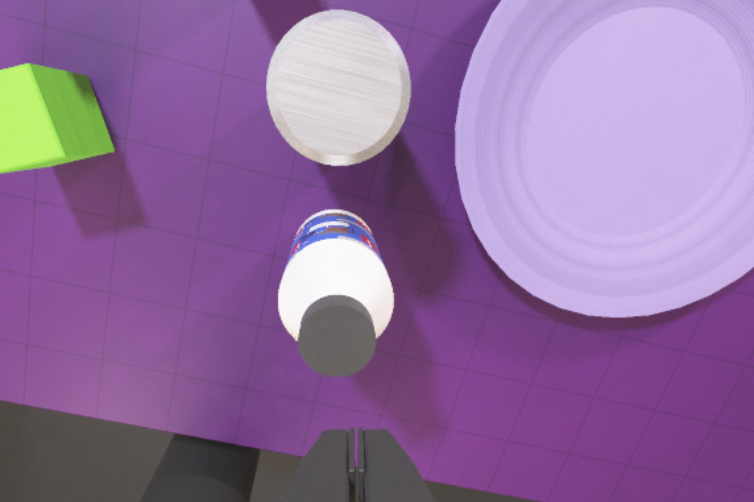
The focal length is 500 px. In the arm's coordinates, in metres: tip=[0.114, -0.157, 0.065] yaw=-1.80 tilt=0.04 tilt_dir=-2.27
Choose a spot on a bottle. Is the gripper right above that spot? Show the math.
Bottle: at (335, 289)
Spot straight below the gripper: (346, 328)
Gap right in the picture ≈ -0.004 m
Gap up in the picture ≈ 0.009 m
Picture right, in the arm's axes = (cos(yaw), sin(yaw)) = (cos(-1.80), sin(-1.80)) = (-0.227, -0.974)
Picture up, in the arm's axes = (-sin(yaw), cos(yaw)) = (0.974, -0.227)
Move = gap right × picture right + gap up × picture up = -0.004 × (-0.227, -0.974) + 0.009 × (0.974, -0.227) = (0.010, 0.002) m
New position = tip + move = (0.114, -0.157) + (0.010, 0.002) = (0.124, -0.155) m
Distance to move = √(0.010² + 0.002²) = 0.010 m
Lined up (within 0.02 m)? 0.010 < 0.02, so yes
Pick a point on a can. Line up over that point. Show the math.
Can: at (338, 87)
Spot straight below the gripper: (346, 328)
Gap right in the picture ≈ -0.002 m
Gap up in the picture ≈ 0.086 m
Picture right, in the arm's axes = (cos(yaw), sin(yaw)) = (cos(-1.80), sin(-1.80)) = (-0.227, -0.974)
Picture up, in the arm's axes = (-sin(yaw), cos(yaw)) = (0.974, -0.227)
Move = gap right × picture right + gap up × picture up = -0.002 × (-0.227, -0.974) + 0.086 × (0.974, -0.227) = (0.084, -0.018) m
New position = tip + move = (0.114, -0.157) + (0.084, -0.018) = (0.198, -0.175) m
Distance to move = √(0.084² + (-0.018)²) = 0.086 m
Lined up before moving (within 0.02 m)? 0.086 ≥ 0.02, so no
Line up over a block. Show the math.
Block: at (30, 117)
Spot straight below the gripper: (346, 328)
Gap right in the picture ≈ -0.150 m
Gap up in the picture ≈ 0.079 m
Picture right, in the arm's axes = (cos(yaw), sin(yaw)) = (cos(-1.80), sin(-1.80)) = (-0.227, -0.974)
Picture up, in the arm's axes = (-sin(yaw), cos(yaw)) = (0.974, -0.227)
Move = gap right × picture right + gap up × picture up = -0.150 × (-0.227, -0.974) + 0.079 × (0.974, -0.227) = (0.111, 0.128) m
New position = tip + move = (0.114, -0.157) + (0.111, 0.128) = (0.225, -0.029) m
Distance to move = √(0.111² + 0.128²) = 0.169 m
Lined up before moving (within 0.02 m)? 0.169 ≥ 0.02, so no
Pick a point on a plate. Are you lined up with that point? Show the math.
Plate: at (645, 119)
Spot straight below the gripper: (346, 328)
Gap right in the picture ≈ 0.191 m
Gap up in the picture ≈ 0.074 m
Picture right, in the arm's axes = (cos(yaw), sin(yaw)) = (cos(-1.80), sin(-1.80)) = (-0.227, -0.974)
Picture up, in the arm's axes = (-sin(yaw), cos(yaw)) = (0.974, -0.227)
Move = gap right × picture right + gap up × picture up = 0.191 × (-0.227, -0.974) + 0.074 × (0.974, -0.227) = (0.029, -0.203) m
New position = tip + move = (0.114, -0.157) + (0.029, -0.203) = (0.143, -0.360) m
Distance to move = √(0.029² + (-0.203)²) = 0.205 m
Lined up (within 0.02 m)? 0.205 ≥ 0.02, so no
